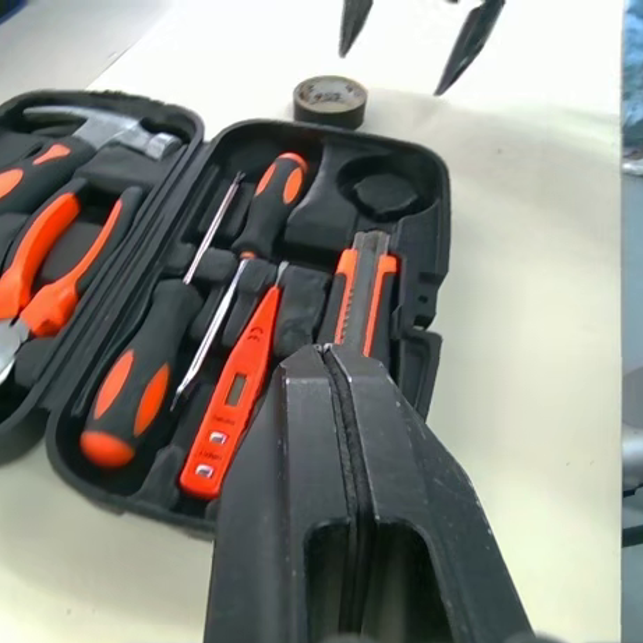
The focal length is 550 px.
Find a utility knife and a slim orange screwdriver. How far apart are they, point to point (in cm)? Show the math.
Utility knife: at (357, 300), depth ≈ 26.6 cm
Slim orange screwdriver: at (229, 413), depth ≈ 23.1 cm
Difference across the image ≈ 7.7 cm
Depth difference = 26.6 - 23.1 = 3.5 cm
Distance = sqrt(difference across the image^2 + depth difference^2) = sqrt(7.7^2 + 3.5^2) = 8.5 cm
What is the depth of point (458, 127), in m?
0.390
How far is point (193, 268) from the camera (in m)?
0.280
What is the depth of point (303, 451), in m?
0.065
